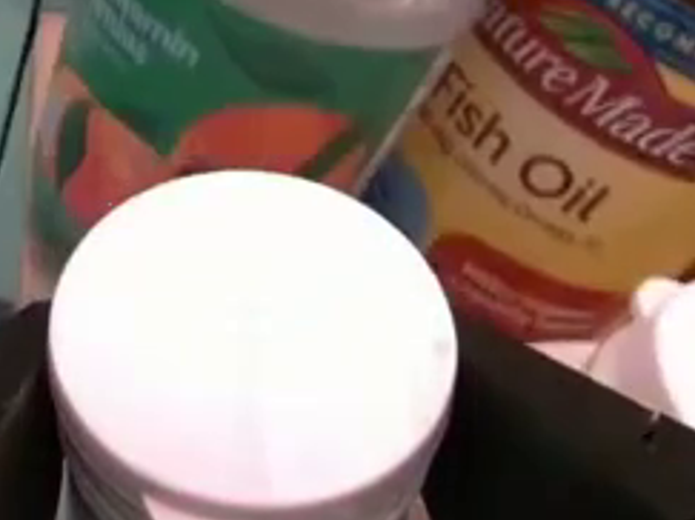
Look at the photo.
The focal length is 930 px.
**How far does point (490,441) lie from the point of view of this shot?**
The depth is 8.8cm.

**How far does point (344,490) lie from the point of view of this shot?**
The depth is 7.7cm.

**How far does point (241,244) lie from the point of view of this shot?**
The depth is 9.0cm.

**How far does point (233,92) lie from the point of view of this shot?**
The depth is 13.2cm.

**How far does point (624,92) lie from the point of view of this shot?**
The depth is 15.5cm.

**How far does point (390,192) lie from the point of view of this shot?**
The depth is 19.0cm.

